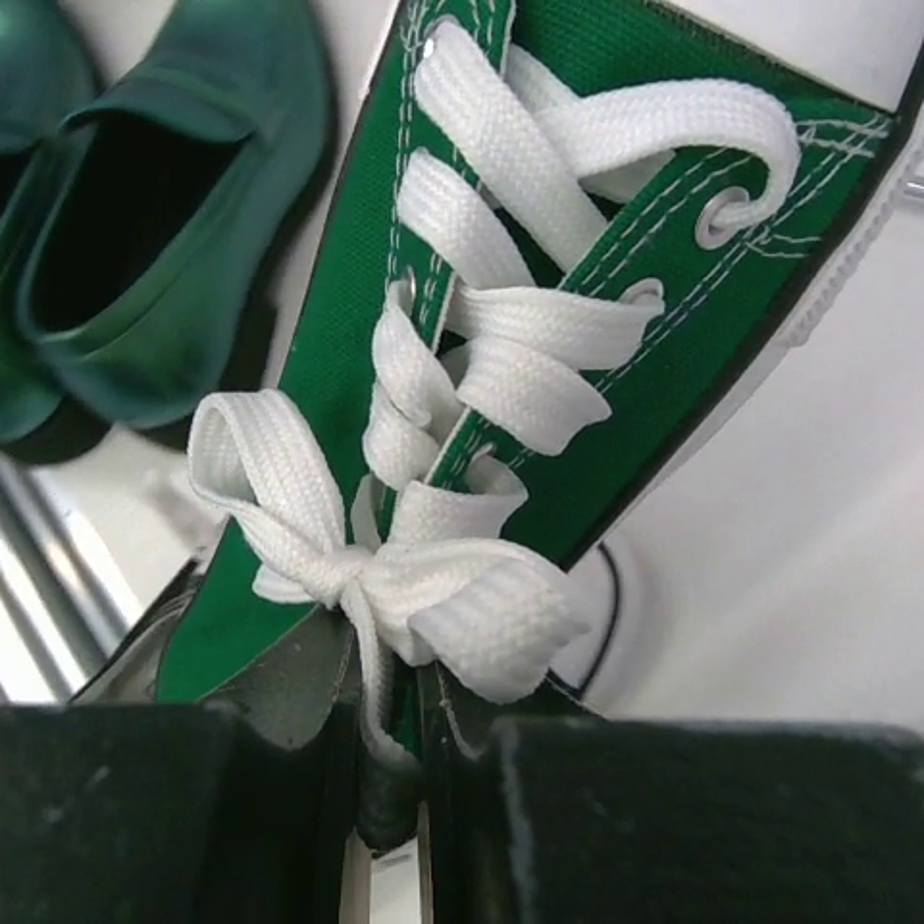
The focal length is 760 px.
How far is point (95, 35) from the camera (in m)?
0.466
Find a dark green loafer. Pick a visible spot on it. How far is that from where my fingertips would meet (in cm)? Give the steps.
Where the fingertips would meet: pixel (396, 571), depth: about 14.9 cm
Dark green loafer: pixel (208, 139), depth: about 31.8 cm
Ahead = object depth - fingertip depth = 31.8 - 14.9 = 16.9 cm
Right of the fingertips: about -8.4 cm
Down from the fingertips: about -16.0 cm
Straight-line distance = sqrt(ahead^2 + right^2 + down^2) = sqrt(16.9^2 + (-8.4)^2 + (-16.0)^2) = 24.7 cm
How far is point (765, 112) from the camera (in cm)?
9.9
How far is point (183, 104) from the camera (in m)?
0.321
